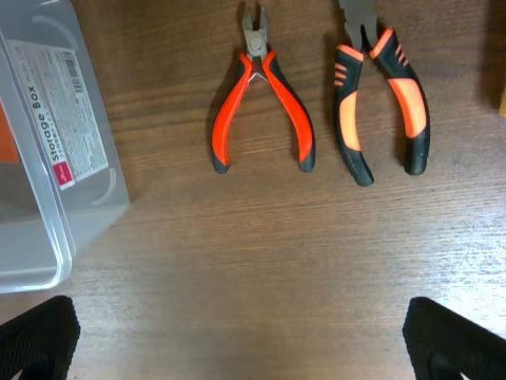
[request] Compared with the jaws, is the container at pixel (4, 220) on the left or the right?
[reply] Left.
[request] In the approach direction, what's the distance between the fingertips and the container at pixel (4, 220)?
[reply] 201 mm.
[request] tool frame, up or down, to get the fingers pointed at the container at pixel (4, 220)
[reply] Down.
